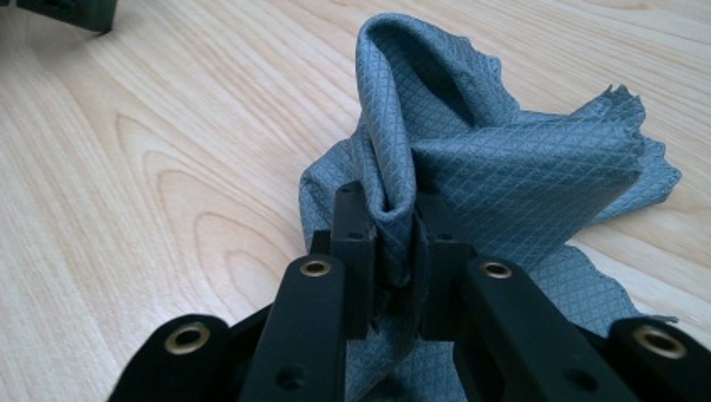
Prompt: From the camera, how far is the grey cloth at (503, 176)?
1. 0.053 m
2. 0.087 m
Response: 2

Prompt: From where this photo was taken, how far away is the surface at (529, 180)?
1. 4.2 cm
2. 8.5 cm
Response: 2

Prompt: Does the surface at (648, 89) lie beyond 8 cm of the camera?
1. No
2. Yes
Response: 2

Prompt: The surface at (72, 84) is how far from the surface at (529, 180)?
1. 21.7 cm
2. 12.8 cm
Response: 1

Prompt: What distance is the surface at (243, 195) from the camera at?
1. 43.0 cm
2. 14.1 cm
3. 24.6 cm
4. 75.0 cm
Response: 2

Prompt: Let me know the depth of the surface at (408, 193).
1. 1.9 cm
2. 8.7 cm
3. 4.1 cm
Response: 2

